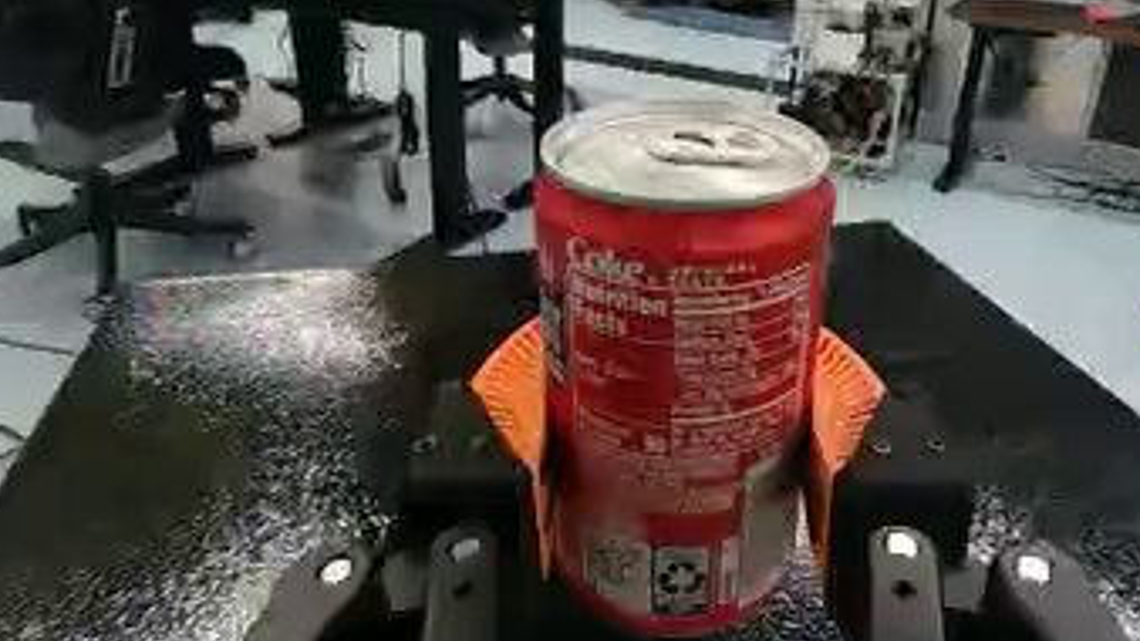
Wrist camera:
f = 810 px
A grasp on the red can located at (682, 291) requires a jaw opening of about 5 centimetres.
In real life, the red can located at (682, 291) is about 11 centimetres long.
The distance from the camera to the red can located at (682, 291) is 14 centimetres.
